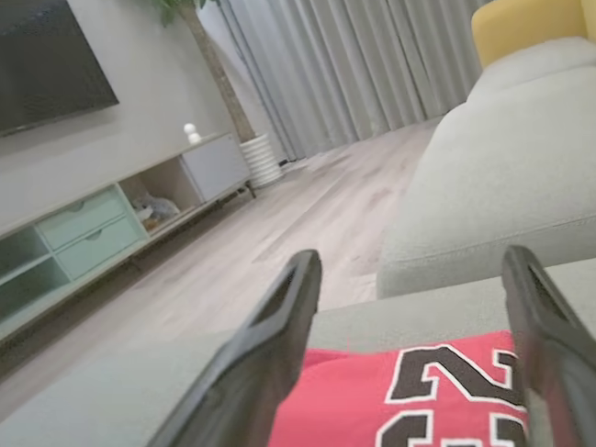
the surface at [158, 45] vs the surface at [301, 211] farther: surface at [158, 45]
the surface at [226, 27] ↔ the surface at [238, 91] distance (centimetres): 55
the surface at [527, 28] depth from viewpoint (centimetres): 226
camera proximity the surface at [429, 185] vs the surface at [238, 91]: surface at [429, 185]
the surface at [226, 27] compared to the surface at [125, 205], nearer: surface at [125, 205]
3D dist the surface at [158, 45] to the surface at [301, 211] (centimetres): 171
